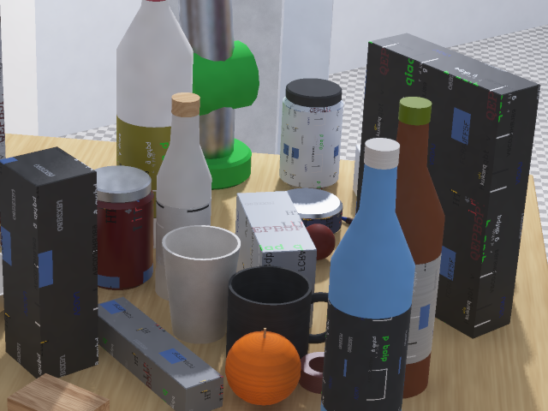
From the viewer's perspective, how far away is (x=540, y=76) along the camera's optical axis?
511.7cm

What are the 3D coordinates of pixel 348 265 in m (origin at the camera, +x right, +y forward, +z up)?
(0.065, 1.270, -0.053)

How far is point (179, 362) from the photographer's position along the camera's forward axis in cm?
141.5

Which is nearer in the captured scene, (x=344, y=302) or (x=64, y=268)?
(x=344, y=302)

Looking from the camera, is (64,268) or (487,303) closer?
(64,268)

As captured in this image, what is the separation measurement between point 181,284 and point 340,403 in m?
0.25

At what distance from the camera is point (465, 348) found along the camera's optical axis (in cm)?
153.6

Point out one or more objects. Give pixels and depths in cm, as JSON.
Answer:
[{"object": "box", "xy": [462, 166], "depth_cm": 150.3}, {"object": "bottle", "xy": [181, 181], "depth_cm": 154.1}]

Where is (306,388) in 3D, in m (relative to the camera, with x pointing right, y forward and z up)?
(0.032, 1.446, -0.183)

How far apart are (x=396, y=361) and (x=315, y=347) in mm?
227

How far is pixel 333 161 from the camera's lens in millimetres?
1882

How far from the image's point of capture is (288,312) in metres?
1.44

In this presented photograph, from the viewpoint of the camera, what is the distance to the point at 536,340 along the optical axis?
155.8 cm

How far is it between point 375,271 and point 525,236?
57.6 cm

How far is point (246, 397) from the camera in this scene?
1.40m

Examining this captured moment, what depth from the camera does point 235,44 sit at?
1.87m

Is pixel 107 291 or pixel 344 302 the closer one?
pixel 344 302

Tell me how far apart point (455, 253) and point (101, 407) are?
42.8 centimetres
